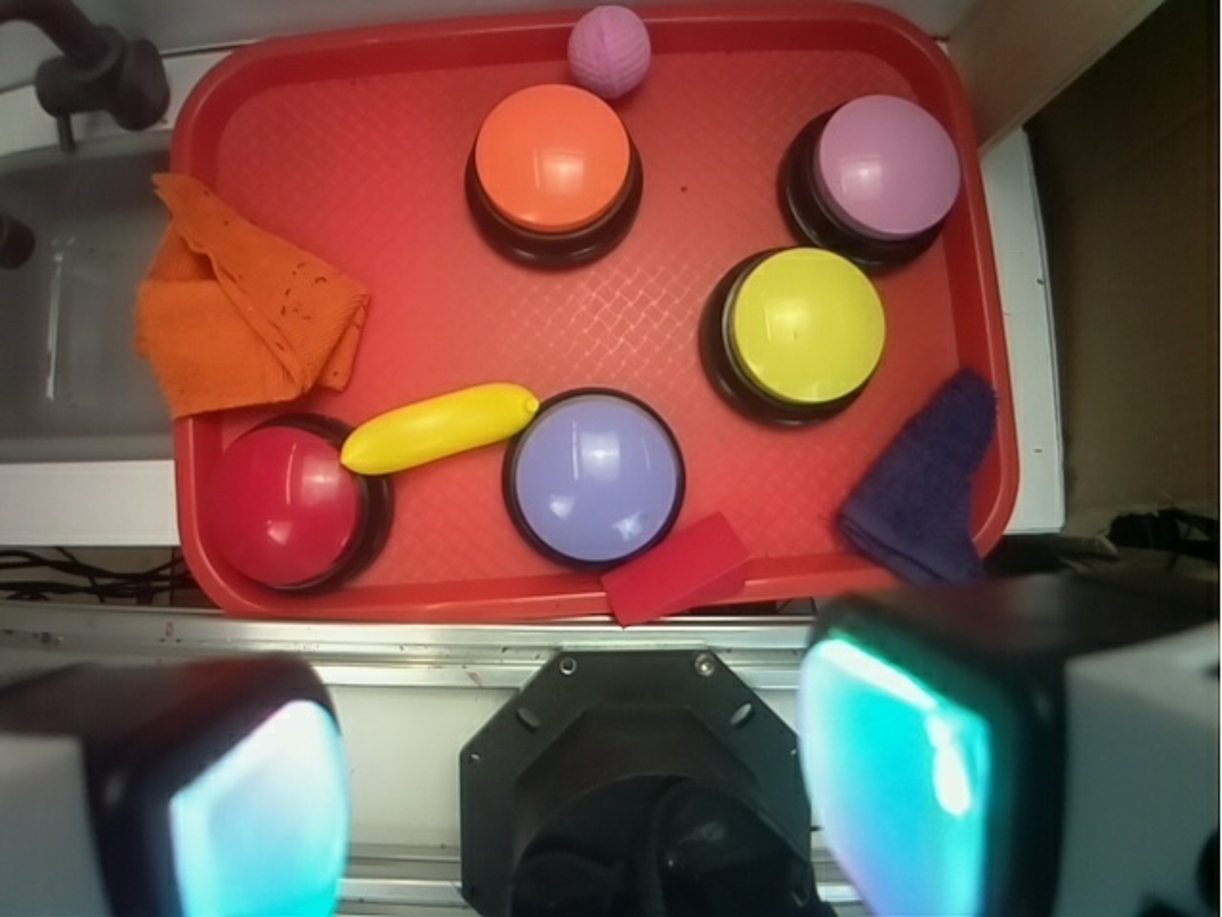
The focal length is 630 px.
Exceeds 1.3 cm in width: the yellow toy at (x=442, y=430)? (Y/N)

Y

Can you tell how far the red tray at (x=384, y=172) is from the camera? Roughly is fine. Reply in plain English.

Somewhere near 32 cm.

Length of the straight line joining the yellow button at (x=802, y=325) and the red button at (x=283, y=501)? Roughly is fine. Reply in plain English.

Close to 25 cm.

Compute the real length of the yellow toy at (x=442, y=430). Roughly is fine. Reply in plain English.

About 9 cm.

